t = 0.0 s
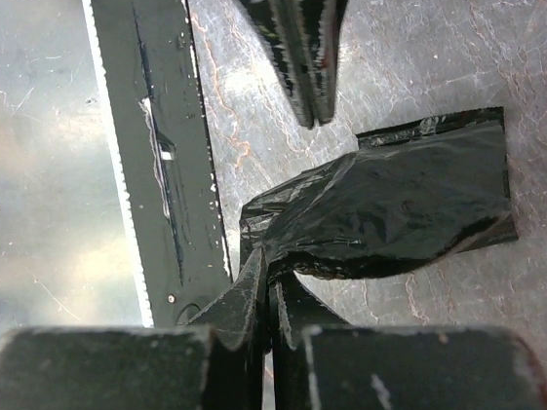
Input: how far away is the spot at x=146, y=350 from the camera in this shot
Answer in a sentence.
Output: Looking through the camera, the spot at x=146, y=350 is about 0.032 m away.
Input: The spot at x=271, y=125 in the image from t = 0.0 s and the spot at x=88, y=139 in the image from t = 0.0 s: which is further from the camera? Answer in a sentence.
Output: In terms of distance to the camera, between the spot at x=271, y=125 in the image from t = 0.0 s and the spot at x=88, y=139 in the image from t = 0.0 s the larger belongs to the spot at x=88, y=139 in the image from t = 0.0 s.
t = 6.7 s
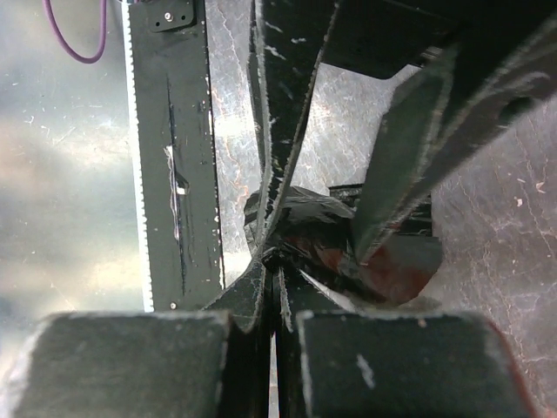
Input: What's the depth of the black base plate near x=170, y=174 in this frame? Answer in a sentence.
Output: The distance from the camera to the black base plate near x=170, y=174 is 0.474 m.
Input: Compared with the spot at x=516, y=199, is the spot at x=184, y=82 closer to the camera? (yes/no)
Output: No.
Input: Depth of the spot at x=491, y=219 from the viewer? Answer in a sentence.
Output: Relative to the camera, the spot at x=491, y=219 sits at a depth of 0.371 m.
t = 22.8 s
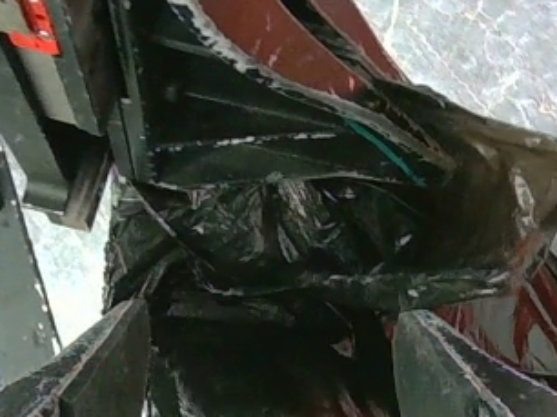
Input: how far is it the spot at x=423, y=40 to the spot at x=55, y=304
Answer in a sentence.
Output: The Euclidean distance from the spot at x=423, y=40 to the spot at x=55, y=304 measures 0.333 m.
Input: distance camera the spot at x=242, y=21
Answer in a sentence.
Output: In this image, the depth of the spot at x=242, y=21 is roughly 0.126 m.
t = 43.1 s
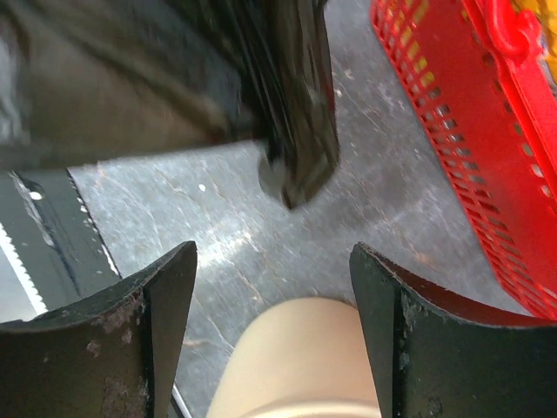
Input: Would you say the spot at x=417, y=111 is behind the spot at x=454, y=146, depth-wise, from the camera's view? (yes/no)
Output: Yes.
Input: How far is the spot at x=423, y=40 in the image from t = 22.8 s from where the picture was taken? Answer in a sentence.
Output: Judging by eye, the spot at x=423, y=40 in the image from t = 22.8 s is 0.493 m from the camera.
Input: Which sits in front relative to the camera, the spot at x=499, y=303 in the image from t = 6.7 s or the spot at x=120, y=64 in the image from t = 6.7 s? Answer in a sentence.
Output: In the comparison between the spot at x=499, y=303 in the image from t = 6.7 s and the spot at x=120, y=64 in the image from t = 6.7 s, the closer to the camera is the spot at x=499, y=303 in the image from t = 6.7 s.
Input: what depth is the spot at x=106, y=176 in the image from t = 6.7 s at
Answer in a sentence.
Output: Seen from the camera, the spot at x=106, y=176 in the image from t = 6.7 s lies at a depth of 0.505 m.
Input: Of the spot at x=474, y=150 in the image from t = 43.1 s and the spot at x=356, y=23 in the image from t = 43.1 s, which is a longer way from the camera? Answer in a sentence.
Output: Out of the spot at x=474, y=150 in the image from t = 43.1 s and the spot at x=356, y=23 in the image from t = 43.1 s, the one further from the camera is the spot at x=356, y=23 in the image from t = 43.1 s.
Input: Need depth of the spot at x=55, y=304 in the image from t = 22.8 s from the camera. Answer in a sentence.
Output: The spot at x=55, y=304 in the image from t = 22.8 s has a depth from the camera of 0.542 m.
